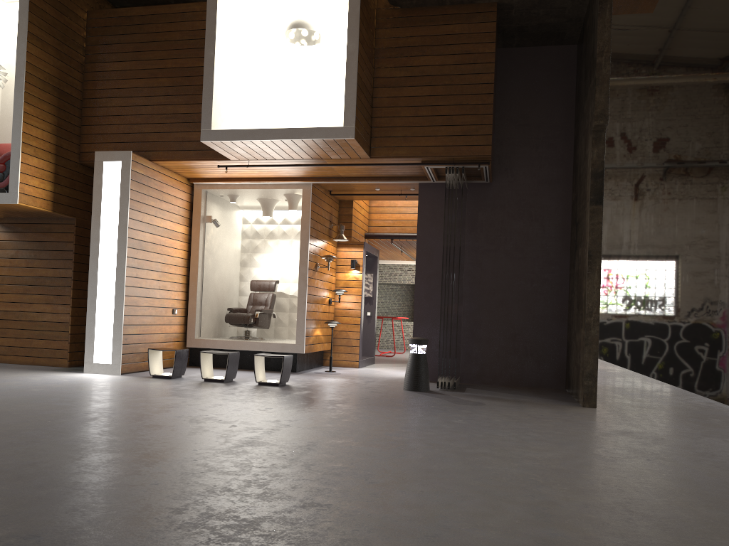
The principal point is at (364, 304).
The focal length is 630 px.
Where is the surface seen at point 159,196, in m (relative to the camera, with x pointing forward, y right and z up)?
(9.40, -3.06, 1.61)

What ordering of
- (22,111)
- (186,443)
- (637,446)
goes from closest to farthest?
(186,443), (637,446), (22,111)

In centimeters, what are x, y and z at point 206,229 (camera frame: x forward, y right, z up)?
(1055, -264, 125)

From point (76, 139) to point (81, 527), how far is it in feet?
26.6

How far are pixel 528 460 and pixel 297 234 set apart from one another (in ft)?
26.7

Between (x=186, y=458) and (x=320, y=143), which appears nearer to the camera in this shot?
(x=186, y=458)

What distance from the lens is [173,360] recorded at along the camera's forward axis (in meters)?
9.98

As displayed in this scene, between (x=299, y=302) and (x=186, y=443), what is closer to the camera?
(x=186, y=443)

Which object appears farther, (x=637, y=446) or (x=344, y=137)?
(x=344, y=137)

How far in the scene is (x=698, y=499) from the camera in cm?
345

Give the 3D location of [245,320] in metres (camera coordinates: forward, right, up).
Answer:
(10.70, -2.02, -0.28)

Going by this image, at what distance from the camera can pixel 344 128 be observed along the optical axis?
756 cm

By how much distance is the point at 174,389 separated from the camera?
7.25 metres

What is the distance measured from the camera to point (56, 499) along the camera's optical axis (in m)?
2.98

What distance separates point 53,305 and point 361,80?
5.61m

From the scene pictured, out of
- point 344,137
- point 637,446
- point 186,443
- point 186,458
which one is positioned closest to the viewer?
point 186,458

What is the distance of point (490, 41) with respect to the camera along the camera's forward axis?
321 inches

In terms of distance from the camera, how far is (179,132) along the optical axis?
357 inches

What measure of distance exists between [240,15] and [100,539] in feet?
25.9

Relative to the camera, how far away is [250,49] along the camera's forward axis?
9.05 metres

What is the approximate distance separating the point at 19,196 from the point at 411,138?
5.21 m

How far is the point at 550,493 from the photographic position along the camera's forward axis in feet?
11.3

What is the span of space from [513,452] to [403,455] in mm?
843
